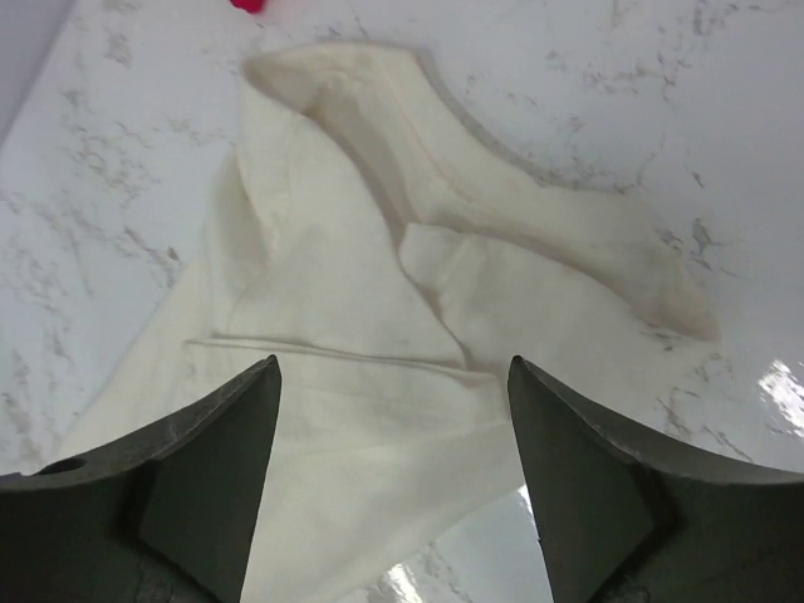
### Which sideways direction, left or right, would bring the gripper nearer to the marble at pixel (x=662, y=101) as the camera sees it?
right

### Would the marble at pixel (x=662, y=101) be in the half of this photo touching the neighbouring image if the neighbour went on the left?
no

